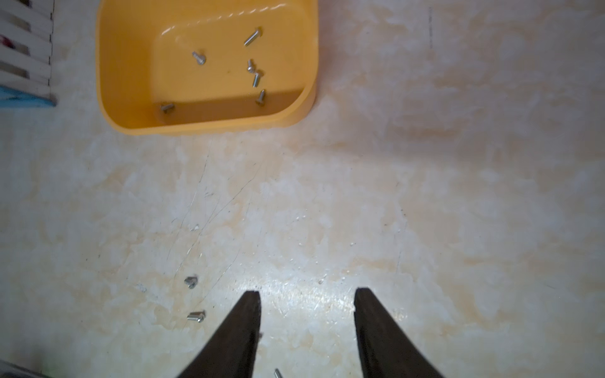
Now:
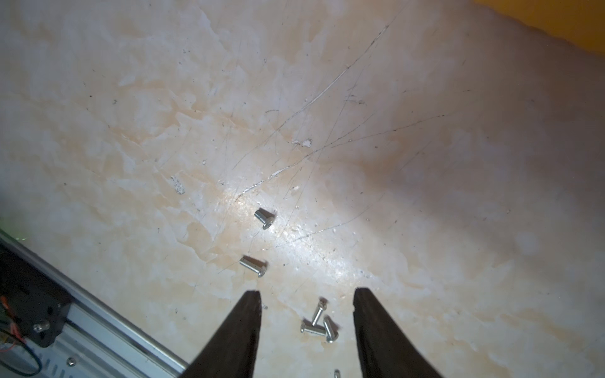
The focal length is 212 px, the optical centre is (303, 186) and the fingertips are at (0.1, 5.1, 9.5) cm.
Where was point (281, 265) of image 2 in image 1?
[212, 308]
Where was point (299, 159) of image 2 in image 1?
[196, 238]
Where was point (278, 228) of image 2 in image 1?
[201, 284]
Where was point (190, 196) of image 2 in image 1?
[150, 290]
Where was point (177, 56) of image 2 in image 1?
[123, 217]
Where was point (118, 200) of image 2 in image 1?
[112, 315]
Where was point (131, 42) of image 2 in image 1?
[100, 221]
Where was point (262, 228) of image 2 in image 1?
[193, 288]
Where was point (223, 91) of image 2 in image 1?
[149, 222]
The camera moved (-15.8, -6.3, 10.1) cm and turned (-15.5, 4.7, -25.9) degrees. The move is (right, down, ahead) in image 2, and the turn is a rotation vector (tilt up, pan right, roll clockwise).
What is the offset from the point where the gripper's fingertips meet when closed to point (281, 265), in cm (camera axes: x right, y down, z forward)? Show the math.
In image 1: (212, 308)
Lens distortion: small
Without the rotation = (212, 308) rotated by (15.5, -4.7, 25.9) degrees = (169, 194)
Disparity in x = 169 - 281 = -112 px
Pixels from centre = 169 - 303 = -134 px
Depth = (focal length · move right - pixels from centre · move ahead) / disparity = (212 · (-15.8) - (-134) · 10.1) / (-112) = (-3349.6 - (-1353.4)) / (-112) = -1996.2 / (-112) = 17.8 cm
Right of the camera ≈ -1.8 cm
Down from the camera ≈ 6.2 cm
Offset = (right, down, depth) - fingertips = (-1.8, 6.2, 17.8) - (0.1, 5.1, 9.5) = (-1.9, 1.1, 8.3) cm
If I closed now, would that point be between the fingertips? no
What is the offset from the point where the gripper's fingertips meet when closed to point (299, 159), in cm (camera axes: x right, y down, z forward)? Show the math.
In image 1: (196, 238)
Lens distortion: small
Without the rotation = (196, 238) rotated by (15.5, -4.7, 25.9) degrees = (174, 124)
Disparity in x = 174 - 299 = -125 px
Pixels from centre = 174 - 303 = -129 px
Depth = (focal length · move right - pixels from centre · move ahead) / disparity = (212 · (-15.8) - (-129) · 10.1) / (-125) = (-3349.6 - (-1302.9)) / (-125) = -2046.7 / (-125) = 16.4 cm
Right of the camera ≈ -0.3 cm
Down from the camera ≈ -1.9 cm
Offset = (right, down, depth) - fingertips = (-0.3, -1.9, 16.4) - (0.1, 5.1, 9.5) = (-0.4, -7.0, 6.9) cm
If I closed now, would that point be between the fingertips? no
